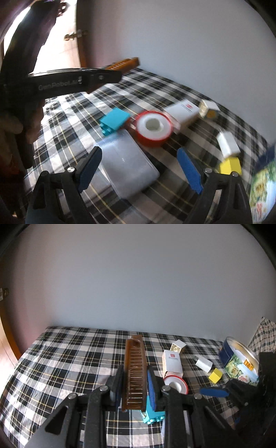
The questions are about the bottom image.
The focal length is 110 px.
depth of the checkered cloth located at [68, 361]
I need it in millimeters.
approx. 209 millimeters
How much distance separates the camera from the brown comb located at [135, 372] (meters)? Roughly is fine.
approx. 0.11 meters
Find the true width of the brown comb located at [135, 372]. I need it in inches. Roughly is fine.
approx. 1 inch
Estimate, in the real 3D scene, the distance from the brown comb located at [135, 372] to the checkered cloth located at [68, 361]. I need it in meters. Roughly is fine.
approx. 0.18 meters
